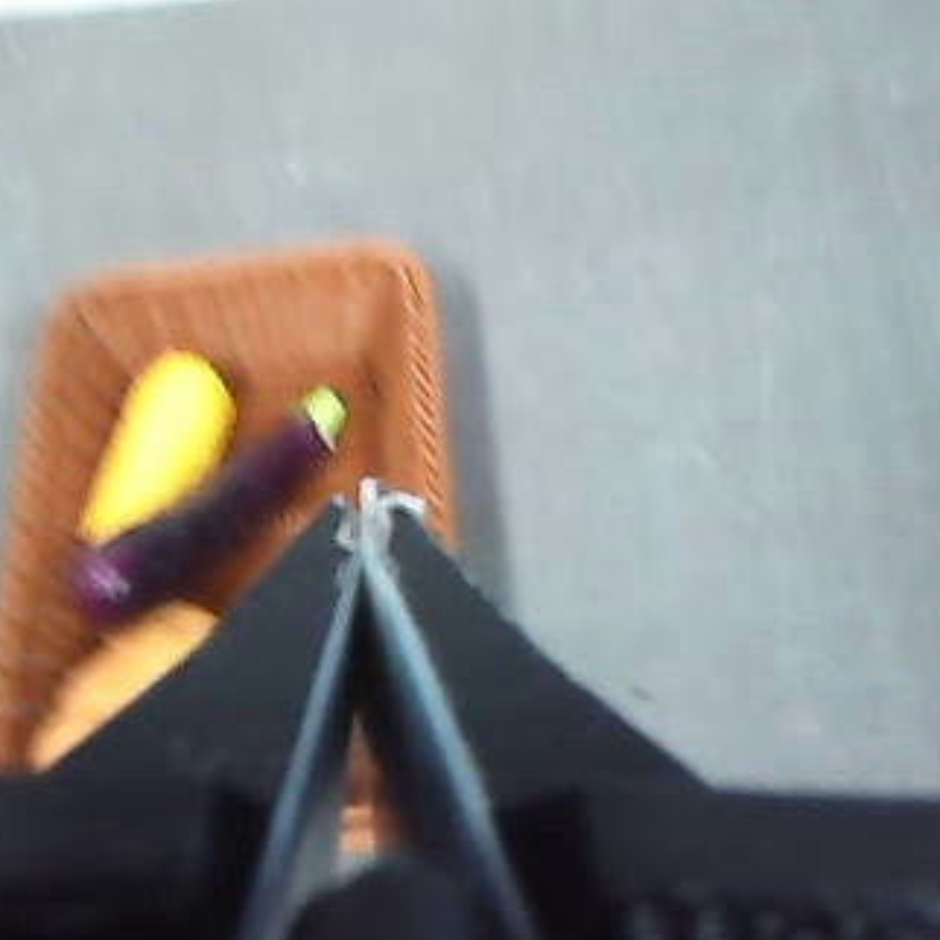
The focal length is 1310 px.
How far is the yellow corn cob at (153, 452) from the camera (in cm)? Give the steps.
Actual size ≈ 4.7 cm
Opposite edges: (113, 436), (205, 473)
Size in pixels = √((205 − 113)² + (473 − 436)²) = 99 px
Distance = focal length × actual size / size in pixels = 1310 × 4.7 / 99 = 62.2 cm
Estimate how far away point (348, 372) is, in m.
0.669
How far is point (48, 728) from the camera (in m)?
0.519
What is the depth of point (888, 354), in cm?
64.7
